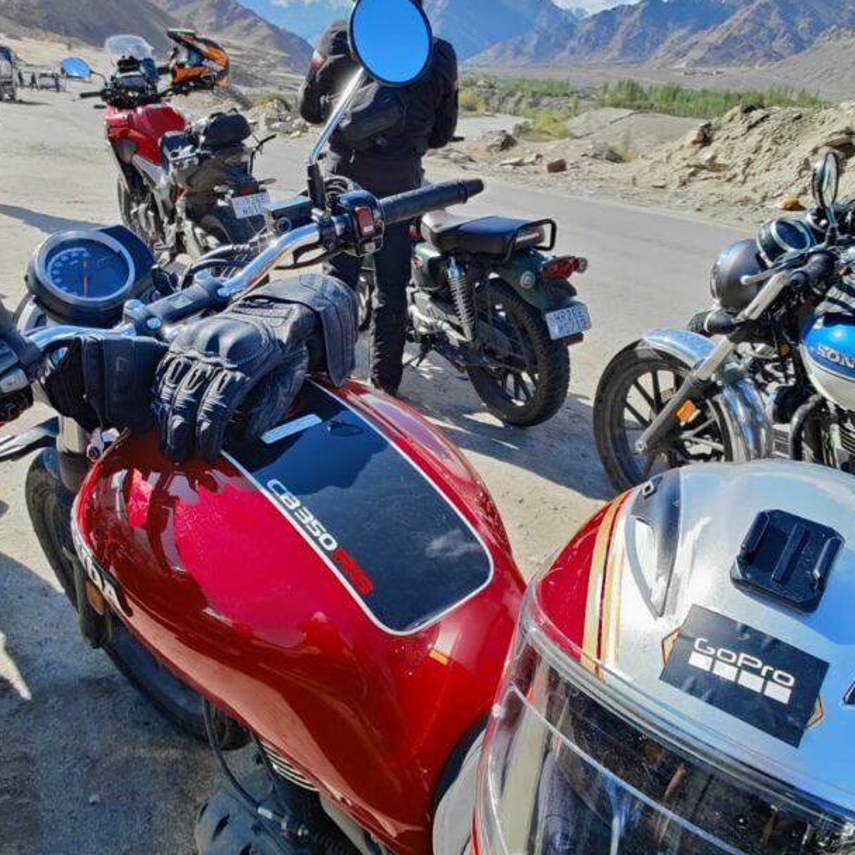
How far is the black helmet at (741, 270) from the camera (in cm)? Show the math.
Endpoints: (738, 239), (738, 312)
Actual span ~ 24.8 cm
Apparent span = 312 - 239 = 73 px
Focal length ~ 820 px
Depth = focal length * actual span / apparent span = 820 * 24.8 / 73 = 278.6 cm
